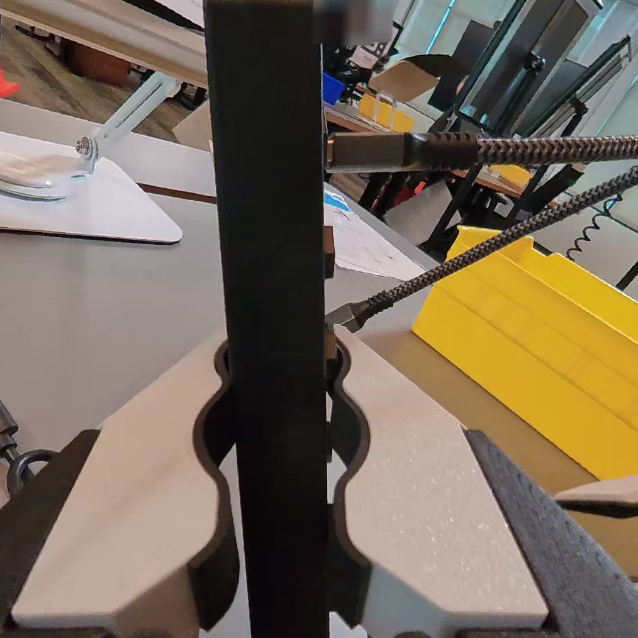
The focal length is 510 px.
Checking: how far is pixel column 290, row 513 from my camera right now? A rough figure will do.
11 cm.
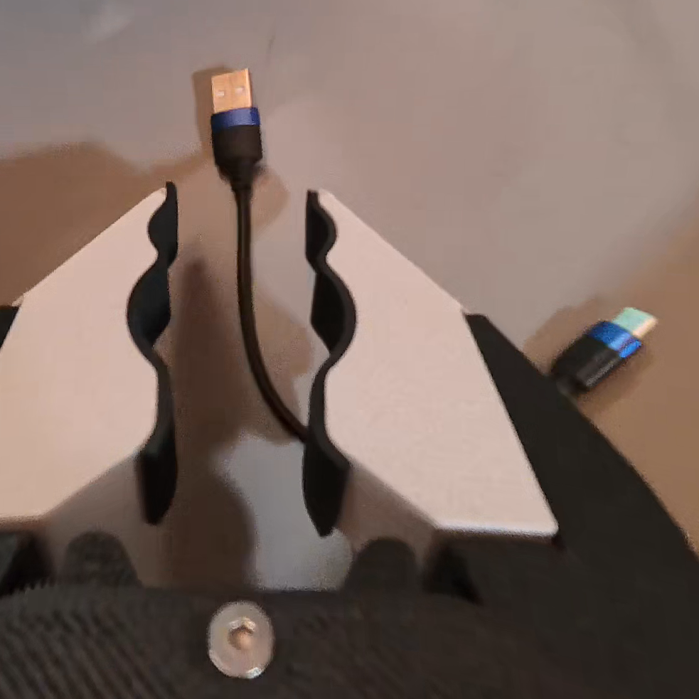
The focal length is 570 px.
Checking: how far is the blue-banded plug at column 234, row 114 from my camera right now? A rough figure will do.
15 cm.
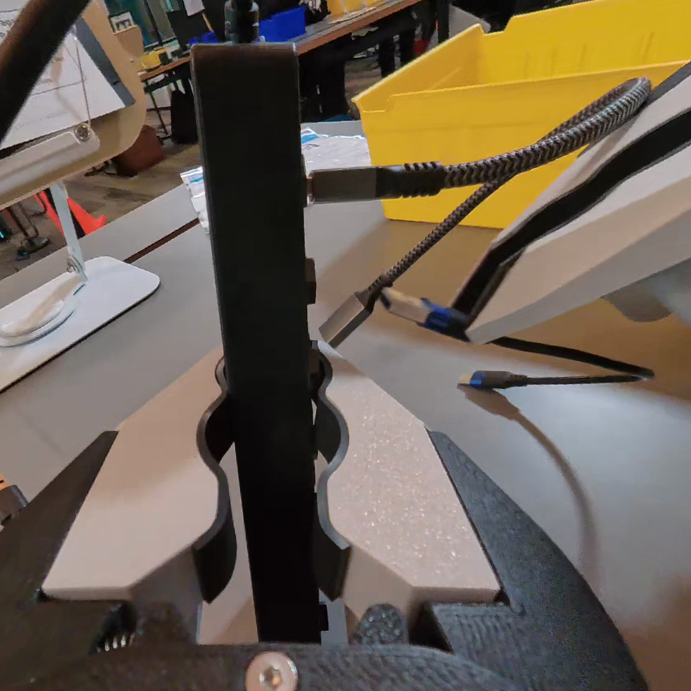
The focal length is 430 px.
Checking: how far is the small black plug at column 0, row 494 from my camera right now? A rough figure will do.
19 cm.
